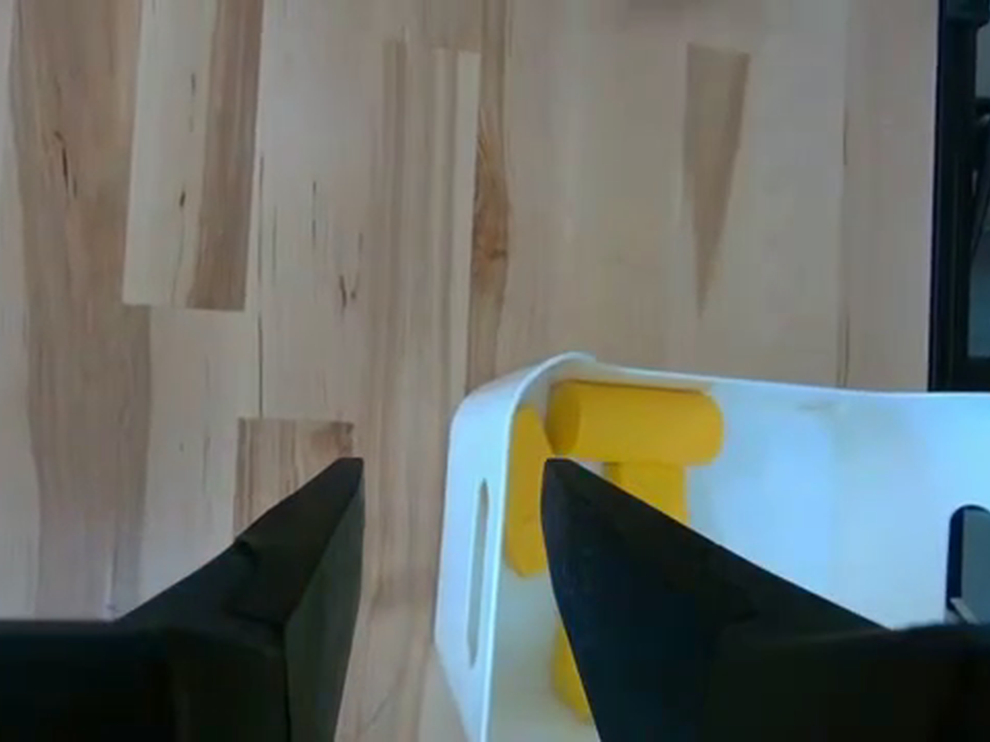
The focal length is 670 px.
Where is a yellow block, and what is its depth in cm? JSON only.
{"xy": [615, 423], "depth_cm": 24.8}
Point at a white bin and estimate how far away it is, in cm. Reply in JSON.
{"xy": [900, 456], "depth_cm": 26.4}
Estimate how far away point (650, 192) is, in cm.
28.8
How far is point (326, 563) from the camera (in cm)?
7.1
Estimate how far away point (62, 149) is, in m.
0.243
